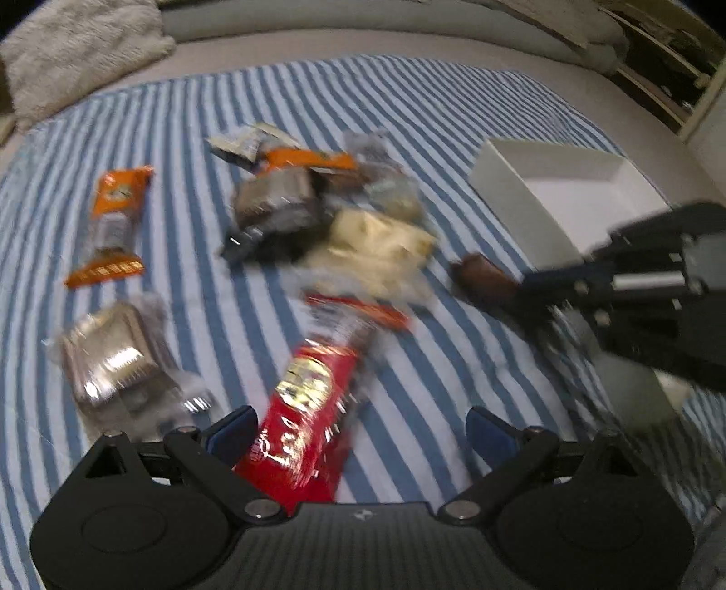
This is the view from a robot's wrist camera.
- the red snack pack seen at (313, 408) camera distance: 14.9 cm
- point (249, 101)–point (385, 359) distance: 36.1 cm
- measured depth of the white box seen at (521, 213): 24.6 cm
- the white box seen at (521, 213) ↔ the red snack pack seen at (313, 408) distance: 22.4 cm
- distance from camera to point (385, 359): 20.0 cm
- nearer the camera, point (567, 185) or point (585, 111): point (567, 185)
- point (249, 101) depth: 33.0 cm
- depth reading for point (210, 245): 22.2 cm
